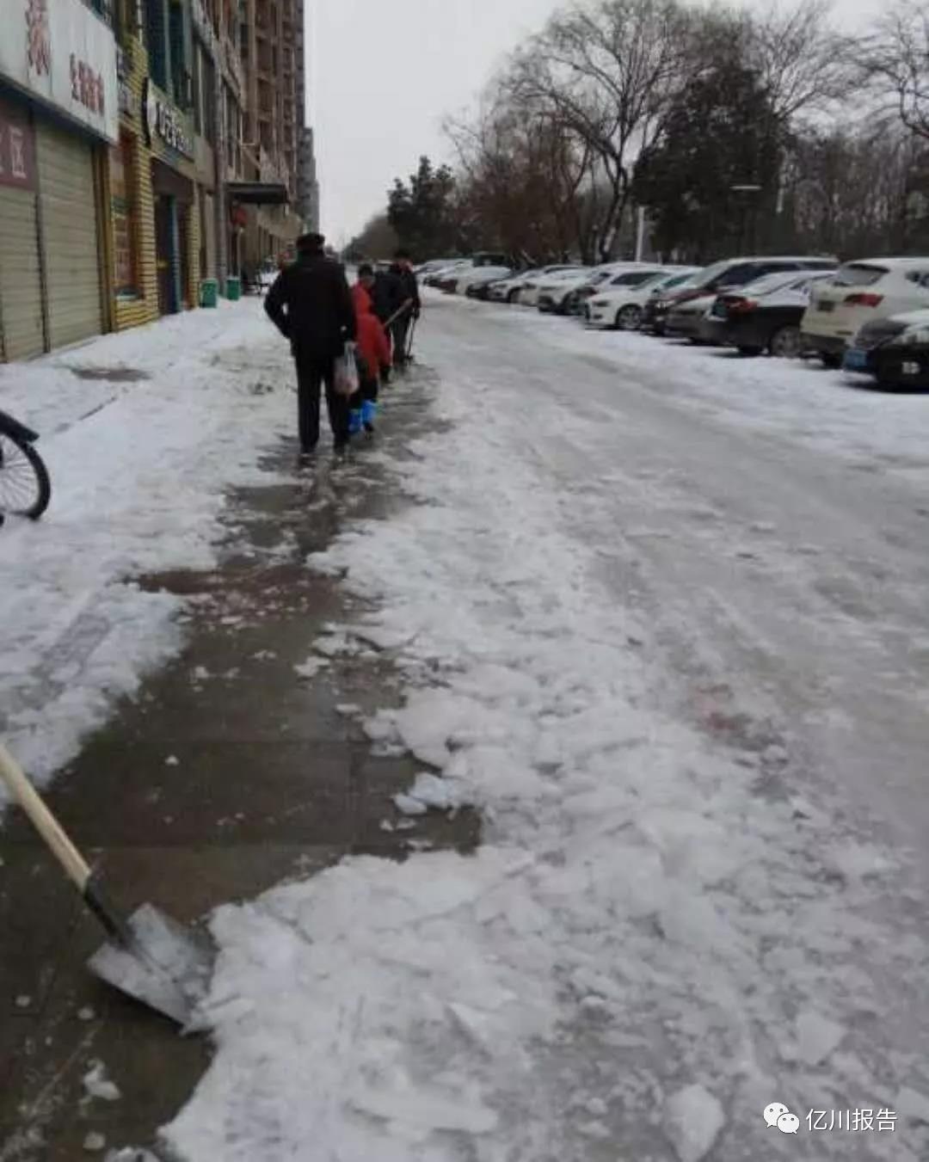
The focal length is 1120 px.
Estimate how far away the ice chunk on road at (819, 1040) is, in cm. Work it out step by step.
Edges: (814, 1009), (814, 1065)
Physical size ≈ 12.6 cm
Size in the image = 1065 - 1009 = 56 px
Depth = focal length * physical size / size in the image = 1120 * 12.6 / 56 = 252.0 cm
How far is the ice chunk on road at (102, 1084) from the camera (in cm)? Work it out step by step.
Edges: (91, 1063), (116, 1100)
Physical size ≈ 9.5 cm
Size in the image = sqrt((116 - 91)^2 + (1100 - 1063)^2) = 45 px
Depth = focal length * physical size / size in the image = 1120 * 9.5 / 45 = 236.4 cm
